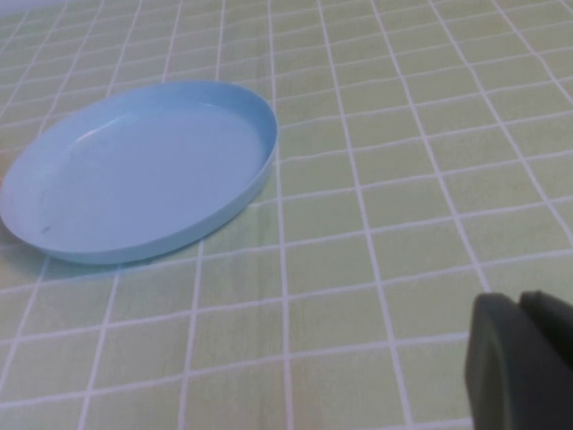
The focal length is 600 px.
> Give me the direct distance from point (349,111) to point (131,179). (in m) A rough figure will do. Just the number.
0.16
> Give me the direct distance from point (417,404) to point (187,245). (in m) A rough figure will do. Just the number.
0.16
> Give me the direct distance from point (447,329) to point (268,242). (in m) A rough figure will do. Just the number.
0.11
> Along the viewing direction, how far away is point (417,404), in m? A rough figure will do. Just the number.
0.25
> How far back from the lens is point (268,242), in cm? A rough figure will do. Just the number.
33
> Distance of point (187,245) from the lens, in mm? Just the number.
341
